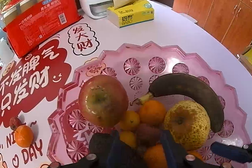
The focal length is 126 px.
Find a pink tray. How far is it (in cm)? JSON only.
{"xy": [240, 110], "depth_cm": 14.7}
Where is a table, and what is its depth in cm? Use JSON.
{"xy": [180, 30], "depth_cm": 35.0}
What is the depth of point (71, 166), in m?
0.071
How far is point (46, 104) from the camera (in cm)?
21.2
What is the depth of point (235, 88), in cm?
25.2
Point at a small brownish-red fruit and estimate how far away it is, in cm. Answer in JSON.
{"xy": [147, 134], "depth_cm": 15.5}
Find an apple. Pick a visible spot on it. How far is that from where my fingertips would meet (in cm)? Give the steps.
Where the fingertips would meet: at (138, 134), depth ≈ 13.1 cm
Apple: at (104, 101), depth ≈ 13.5 cm
Ahead = object depth - fingertip depth = 13.5 - 13.1 = 0.4 cm
Right of the fingertips ≈ -3.8 cm
Down from the fingertips ≈ -3.5 cm
Total distance = √(ahead² + right² + down²) = √(0.4² + (-3.8)² + (-3.5)²) = 5.2 cm
